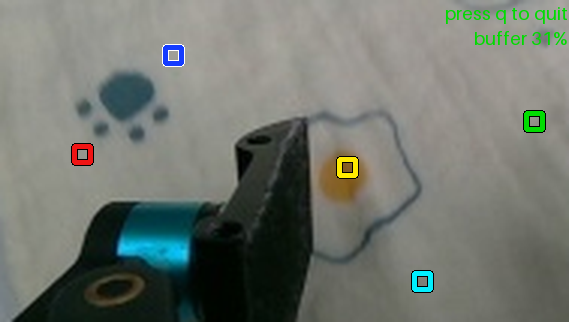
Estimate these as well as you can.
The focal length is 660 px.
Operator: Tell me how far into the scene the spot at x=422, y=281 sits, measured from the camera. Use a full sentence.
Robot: From where the picture was taken, the spot at x=422, y=281 is about 0.114 meters away.
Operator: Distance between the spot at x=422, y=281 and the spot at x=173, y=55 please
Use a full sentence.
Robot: From the spot at x=422, y=281 to the spot at x=173, y=55 it is 0.072 meters.
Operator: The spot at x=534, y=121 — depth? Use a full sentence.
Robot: The image puts the spot at x=534, y=121 at a depth of 0.123 meters.
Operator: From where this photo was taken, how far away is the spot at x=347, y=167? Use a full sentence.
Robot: The z-distance from the camera to the spot at x=347, y=167 is 0.126 meters.
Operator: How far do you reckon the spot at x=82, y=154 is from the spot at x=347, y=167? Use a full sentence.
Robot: The distance from the spot at x=82, y=154 to the spot at x=347, y=167 is 0.054 meters.
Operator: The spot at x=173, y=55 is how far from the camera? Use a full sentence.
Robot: The spot at x=173, y=55 has a depth from the camera of 0.146 meters.
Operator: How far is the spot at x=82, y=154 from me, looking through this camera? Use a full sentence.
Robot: The image puts the spot at x=82, y=154 at a depth of 0.139 meters.
